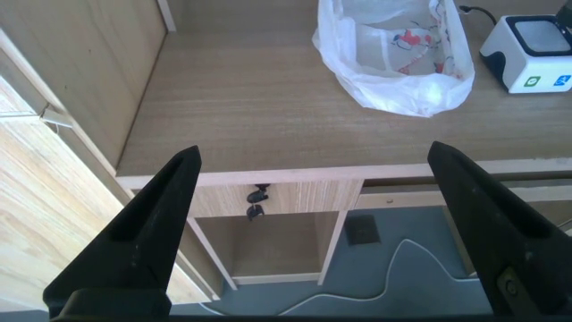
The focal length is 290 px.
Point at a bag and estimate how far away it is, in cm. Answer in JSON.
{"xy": [399, 54], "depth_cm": 49.0}
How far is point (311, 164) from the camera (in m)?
0.367
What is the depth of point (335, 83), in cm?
45.7
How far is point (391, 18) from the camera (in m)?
0.534
